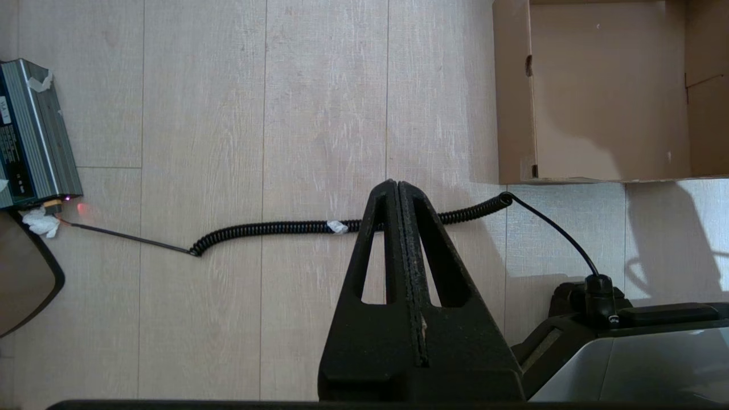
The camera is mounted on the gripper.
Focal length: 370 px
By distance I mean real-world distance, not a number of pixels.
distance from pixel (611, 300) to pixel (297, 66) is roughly 22 inches
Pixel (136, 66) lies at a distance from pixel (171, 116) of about 4 inches.
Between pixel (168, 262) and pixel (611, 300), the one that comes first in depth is pixel (611, 300).
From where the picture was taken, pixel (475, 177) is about 25 inches away.
